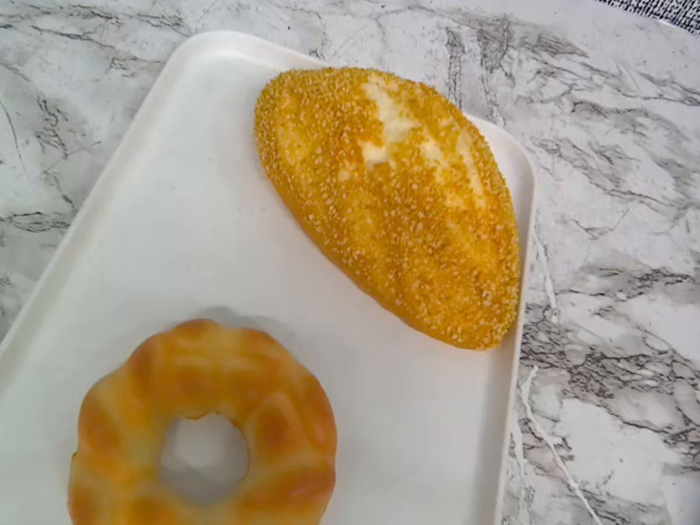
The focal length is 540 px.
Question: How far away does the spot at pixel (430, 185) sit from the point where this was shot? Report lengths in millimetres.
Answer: Depth: 243 millimetres.

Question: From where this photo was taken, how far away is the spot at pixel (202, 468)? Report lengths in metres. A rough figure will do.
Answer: 0.22 metres, roughly.

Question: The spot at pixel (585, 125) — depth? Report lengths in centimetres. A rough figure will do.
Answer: Somewhere near 37 centimetres.

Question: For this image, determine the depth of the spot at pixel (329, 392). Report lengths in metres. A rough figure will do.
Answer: Maybe 0.25 metres.

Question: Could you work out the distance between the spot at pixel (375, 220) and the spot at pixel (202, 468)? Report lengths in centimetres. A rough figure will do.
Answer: Roughly 12 centimetres.

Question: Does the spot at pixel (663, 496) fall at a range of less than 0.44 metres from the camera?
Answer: Yep

